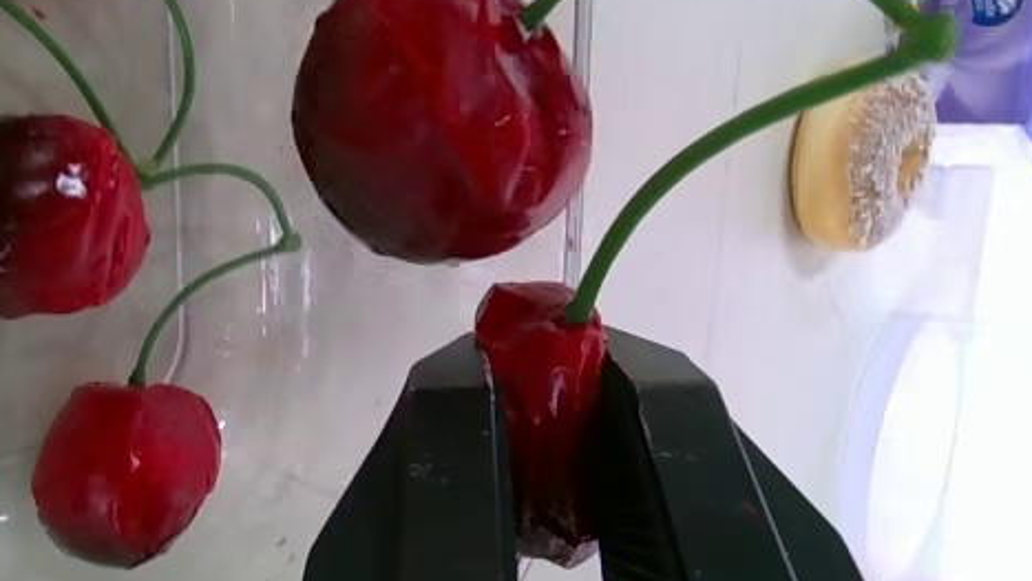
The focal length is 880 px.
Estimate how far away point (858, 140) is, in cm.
34.5
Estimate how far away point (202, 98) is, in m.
0.158
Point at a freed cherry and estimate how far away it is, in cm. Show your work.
Position in the image: (443, 120)
Endpoints: (329, 9), (543, 223)
Apparent size = √((543 - 329)² + (223 - 9)²) = 303 px
Real size ≈ 3.0 cm
Depth = focal length × real size / apparent size = 880 × 3.0 / 303 = 8.7 cm
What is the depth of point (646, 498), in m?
0.069
